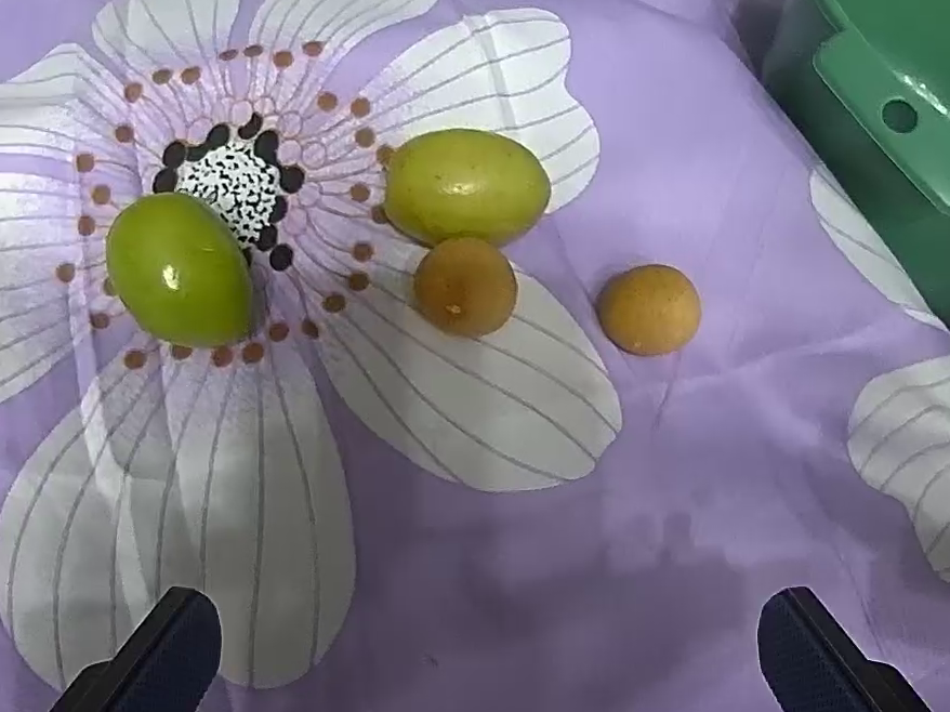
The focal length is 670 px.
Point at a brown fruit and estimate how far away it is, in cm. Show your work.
Location: (462, 286)
Edges: (423, 258), (510, 316)
Apparent size = sqrt((510 - 423)^2 + (316 - 258)^2) = 105 px
True size ≈ 2.7 cm
Distance = focal length * true size / apparent size = 670 * 2.7 / 105 = 17.2 cm
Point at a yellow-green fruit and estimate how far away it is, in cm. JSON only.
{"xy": [466, 183], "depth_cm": 16.8}
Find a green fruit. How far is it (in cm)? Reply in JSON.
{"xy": [177, 271], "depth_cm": 14.2}
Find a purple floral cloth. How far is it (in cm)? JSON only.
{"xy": [498, 528], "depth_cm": 16.0}
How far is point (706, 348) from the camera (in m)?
0.19
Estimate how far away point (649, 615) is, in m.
0.15
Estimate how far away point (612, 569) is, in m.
0.16
